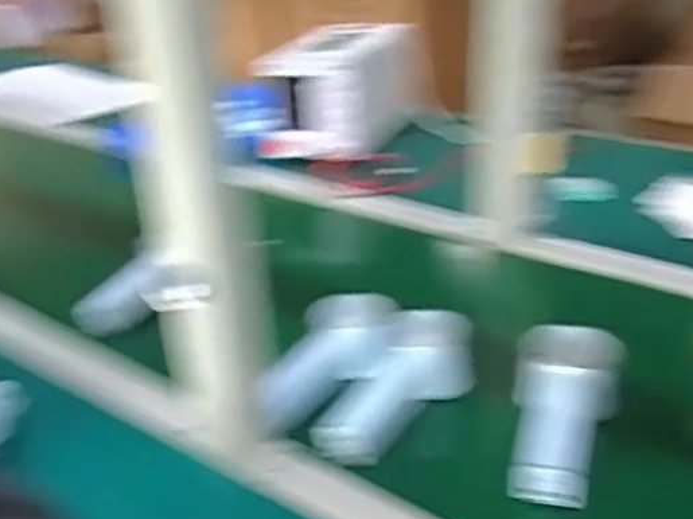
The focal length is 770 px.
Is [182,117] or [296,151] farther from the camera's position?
[296,151]

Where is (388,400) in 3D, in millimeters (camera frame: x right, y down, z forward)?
(33, 112, 616)

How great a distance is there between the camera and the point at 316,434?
58.2cm

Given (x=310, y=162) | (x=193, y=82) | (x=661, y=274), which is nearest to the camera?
(x=193, y=82)

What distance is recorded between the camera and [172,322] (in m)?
0.547

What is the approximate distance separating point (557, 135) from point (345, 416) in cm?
48.4

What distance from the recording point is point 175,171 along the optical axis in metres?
0.495

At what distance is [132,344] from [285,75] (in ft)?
1.651

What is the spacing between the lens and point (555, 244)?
880mm

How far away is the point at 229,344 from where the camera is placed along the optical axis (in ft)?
1.817

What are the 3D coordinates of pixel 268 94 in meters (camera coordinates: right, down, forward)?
(-0.118, -0.248, 1.159)

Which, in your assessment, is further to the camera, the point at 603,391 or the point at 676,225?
the point at 676,225

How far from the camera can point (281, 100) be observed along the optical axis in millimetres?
1154

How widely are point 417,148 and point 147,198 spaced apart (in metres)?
0.826

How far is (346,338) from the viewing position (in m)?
0.668

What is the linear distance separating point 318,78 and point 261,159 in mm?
155

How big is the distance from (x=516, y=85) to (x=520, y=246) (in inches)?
7.12

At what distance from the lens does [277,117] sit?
1183 millimetres

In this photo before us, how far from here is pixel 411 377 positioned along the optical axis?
2.097ft

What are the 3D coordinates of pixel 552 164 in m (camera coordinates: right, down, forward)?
(0.247, -0.114, 0.940)

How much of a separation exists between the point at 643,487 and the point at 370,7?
163.7 cm

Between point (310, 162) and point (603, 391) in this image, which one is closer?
point (603, 391)

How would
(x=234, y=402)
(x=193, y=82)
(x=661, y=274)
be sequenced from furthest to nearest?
(x=661, y=274), (x=234, y=402), (x=193, y=82)
